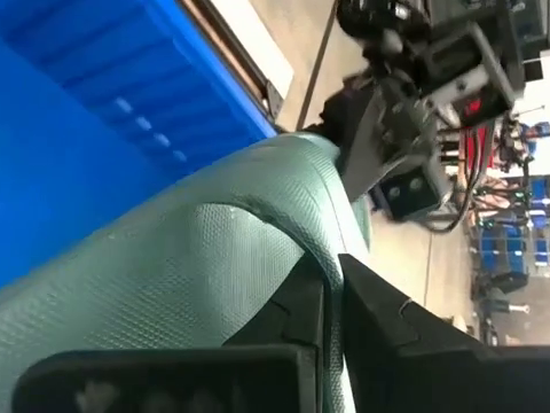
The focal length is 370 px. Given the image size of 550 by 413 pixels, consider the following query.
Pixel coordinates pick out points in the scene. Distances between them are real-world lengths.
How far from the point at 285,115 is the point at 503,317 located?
214.75 inches

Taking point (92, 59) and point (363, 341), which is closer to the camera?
point (363, 341)

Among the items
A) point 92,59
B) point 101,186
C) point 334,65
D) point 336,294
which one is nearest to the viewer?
point 336,294

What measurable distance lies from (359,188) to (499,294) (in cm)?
687.5

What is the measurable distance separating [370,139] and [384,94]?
0.110 feet

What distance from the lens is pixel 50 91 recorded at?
432 mm

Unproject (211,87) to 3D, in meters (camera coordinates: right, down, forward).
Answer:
(-0.063, -0.119, 0.380)

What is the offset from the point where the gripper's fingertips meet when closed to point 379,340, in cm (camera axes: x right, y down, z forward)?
(0.1, 0.6, -4.2)

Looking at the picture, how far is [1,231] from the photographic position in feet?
1.265

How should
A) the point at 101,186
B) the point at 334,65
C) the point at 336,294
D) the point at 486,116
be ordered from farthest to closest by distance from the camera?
the point at 334,65 → the point at 101,186 → the point at 486,116 → the point at 336,294

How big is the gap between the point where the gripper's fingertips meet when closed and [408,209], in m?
0.179

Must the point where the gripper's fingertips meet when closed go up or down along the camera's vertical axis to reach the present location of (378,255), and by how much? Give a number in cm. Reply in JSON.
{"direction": "down", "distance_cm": 45.4}

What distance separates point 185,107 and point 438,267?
5573 mm

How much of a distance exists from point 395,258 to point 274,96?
3533mm

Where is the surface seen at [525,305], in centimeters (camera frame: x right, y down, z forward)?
(387.2, 153.4, 549.8)

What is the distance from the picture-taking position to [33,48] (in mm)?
393

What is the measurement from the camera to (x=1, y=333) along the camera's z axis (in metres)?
0.100

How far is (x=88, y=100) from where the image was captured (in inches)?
17.69

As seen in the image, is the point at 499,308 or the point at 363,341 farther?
the point at 499,308

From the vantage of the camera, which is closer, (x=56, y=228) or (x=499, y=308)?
(x=56, y=228)

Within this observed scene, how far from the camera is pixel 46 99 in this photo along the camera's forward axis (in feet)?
1.405

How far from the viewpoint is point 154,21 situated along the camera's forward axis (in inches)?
12.83

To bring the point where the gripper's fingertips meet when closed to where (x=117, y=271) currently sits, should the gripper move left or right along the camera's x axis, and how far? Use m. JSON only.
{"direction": "left", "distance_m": 0.065}

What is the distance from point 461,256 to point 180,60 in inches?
278.34

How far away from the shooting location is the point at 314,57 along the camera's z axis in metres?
2.772

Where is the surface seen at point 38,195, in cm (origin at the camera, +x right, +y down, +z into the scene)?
(-25.2, -1.2, 41.6)

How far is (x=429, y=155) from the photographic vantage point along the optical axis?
0.741 ft
